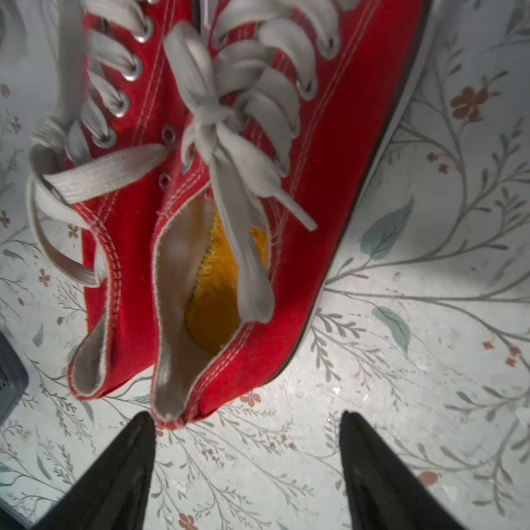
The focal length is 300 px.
> I need the image direction: is the shoe at pixel <112, 127> up or down from the yellow insole at pixel <215, 274> in this shot?
Up.
> Hey, if someone wanted to slide the shoe at pixel <112, 127> so it lines up with the gripper, would they push it right or left in the photo?
Right.
> If the robot picked up the yellow insole at pixel <215, 274>, would it need to carry it left or right to reach the shoe at pixel <112, 127>?
Left.
> moving the gripper 14 centimetres forward: do the fingertips end up short of the yellow insole at pixel <215, 274>?
No.
